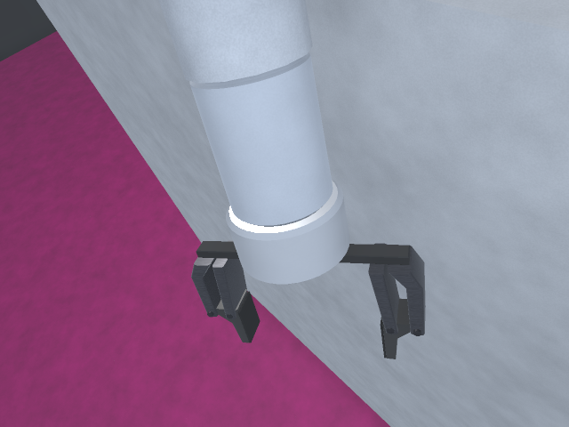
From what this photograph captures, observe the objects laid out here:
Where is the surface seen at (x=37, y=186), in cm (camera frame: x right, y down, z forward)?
(-108.9, -12.0, 185.7)

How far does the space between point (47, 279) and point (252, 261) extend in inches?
60.56

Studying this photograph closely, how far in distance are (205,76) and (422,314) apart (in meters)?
0.169

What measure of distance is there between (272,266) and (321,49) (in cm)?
12.9

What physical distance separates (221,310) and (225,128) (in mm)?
149

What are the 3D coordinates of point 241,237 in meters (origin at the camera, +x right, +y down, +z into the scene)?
(-0.022, 0.013, 0.215)

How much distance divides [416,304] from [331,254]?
57mm

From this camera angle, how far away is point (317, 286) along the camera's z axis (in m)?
0.614

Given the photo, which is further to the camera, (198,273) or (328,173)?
(198,273)

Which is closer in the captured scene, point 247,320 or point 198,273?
point 198,273

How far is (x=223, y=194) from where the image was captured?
0.673 metres

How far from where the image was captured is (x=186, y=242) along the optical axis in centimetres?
145.9

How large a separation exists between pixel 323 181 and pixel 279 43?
0.070 m

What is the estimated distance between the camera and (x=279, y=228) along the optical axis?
0.209 metres

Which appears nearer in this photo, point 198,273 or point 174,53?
point 198,273

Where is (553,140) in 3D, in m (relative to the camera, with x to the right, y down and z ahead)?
(0.110, -0.030, 0.173)

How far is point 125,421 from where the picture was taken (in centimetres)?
112.3

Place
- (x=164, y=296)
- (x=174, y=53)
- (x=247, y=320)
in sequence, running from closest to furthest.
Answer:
(x=247, y=320) < (x=174, y=53) < (x=164, y=296)

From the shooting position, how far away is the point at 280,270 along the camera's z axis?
217mm

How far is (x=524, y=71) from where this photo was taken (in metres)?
0.162

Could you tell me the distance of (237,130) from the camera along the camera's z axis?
18.0 centimetres

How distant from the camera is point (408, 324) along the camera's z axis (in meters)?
0.246

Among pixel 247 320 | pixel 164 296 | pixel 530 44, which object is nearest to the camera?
pixel 530 44
